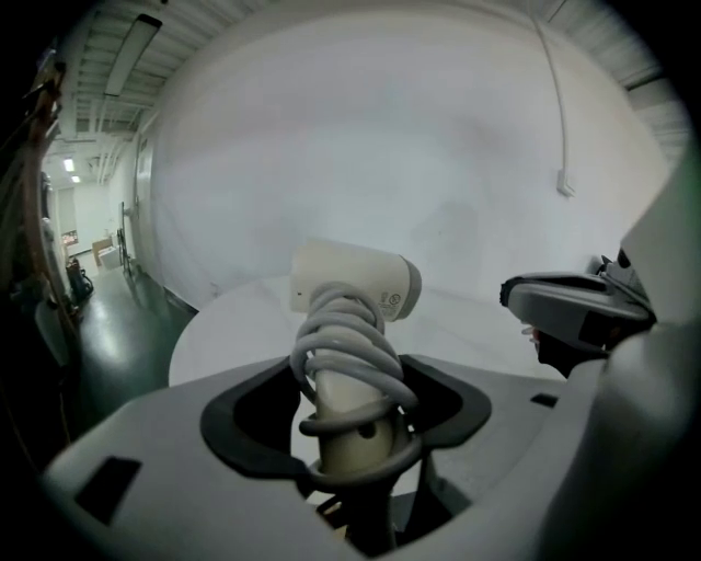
What's the camera's distance to pixel <218, 172>? Answer in cm. A rough figure will do.
The range from the camera to pixel <218, 172> is 72 cm.
What's the camera's distance to pixel <315, 152>? Answer in cm. A rough figure will do.
The range from the camera to pixel <315, 152> is 57 cm.
What's the camera's distance to pixel <477, 237>? Answer in cm. A rough figure will do.
The range from the camera to pixel <477, 237> is 51 cm.
What's the camera's distance to pixel <362, 214>? Answer in cm. A rough figure will do.
The range from the camera to pixel <362, 214> is 61 cm.
What's the camera's distance to pixel <366, 197>? Answer in cm. A rough figure will do.
The range from the camera to pixel <366, 197> is 59 cm.
What's the camera's distance to pixel <352, 213>? Answer in cm. A rough figure will do.
The range from the camera to pixel <352, 213> is 62 cm.
